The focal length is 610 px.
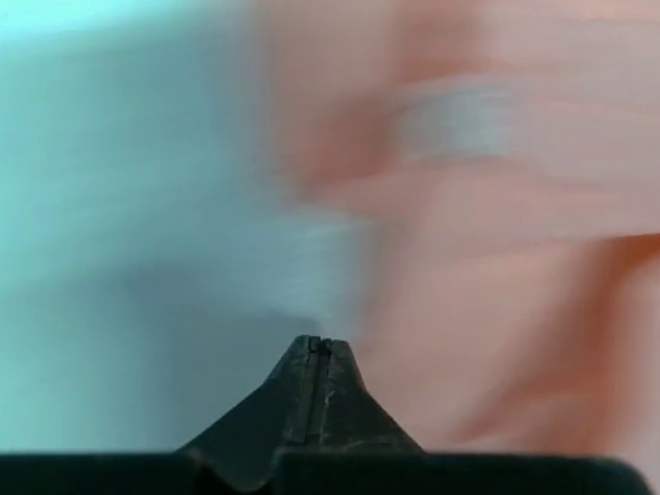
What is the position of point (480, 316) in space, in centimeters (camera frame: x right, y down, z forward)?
(4.2, 2.0, 17.0)

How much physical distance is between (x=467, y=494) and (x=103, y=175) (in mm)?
119

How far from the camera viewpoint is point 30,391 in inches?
5.84

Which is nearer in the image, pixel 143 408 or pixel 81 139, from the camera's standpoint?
pixel 81 139

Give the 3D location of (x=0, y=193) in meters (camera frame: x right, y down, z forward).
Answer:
(-0.070, -0.011, 0.131)

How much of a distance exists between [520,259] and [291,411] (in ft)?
0.316

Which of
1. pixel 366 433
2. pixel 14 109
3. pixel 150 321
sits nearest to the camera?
pixel 366 433

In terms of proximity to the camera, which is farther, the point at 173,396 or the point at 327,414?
the point at 173,396

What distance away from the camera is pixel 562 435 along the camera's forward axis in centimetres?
19.1

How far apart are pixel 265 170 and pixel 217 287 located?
31mm

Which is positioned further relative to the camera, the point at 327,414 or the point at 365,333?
the point at 365,333

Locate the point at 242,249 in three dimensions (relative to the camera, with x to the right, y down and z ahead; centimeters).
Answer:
(-2.1, 0.1, 14.8)

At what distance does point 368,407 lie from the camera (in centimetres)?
9.7

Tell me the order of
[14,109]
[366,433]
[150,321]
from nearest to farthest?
[366,433]
[14,109]
[150,321]

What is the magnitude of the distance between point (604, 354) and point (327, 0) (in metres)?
0.130

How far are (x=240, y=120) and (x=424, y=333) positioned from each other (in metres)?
0.076

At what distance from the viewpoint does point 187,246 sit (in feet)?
0.472

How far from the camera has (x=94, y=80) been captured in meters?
0.126

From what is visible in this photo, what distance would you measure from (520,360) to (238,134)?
4.11 inches

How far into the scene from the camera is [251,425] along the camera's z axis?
0.294 ft

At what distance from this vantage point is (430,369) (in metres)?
0.172

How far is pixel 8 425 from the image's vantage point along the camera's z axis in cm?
15.0

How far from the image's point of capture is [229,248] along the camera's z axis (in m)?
0.147
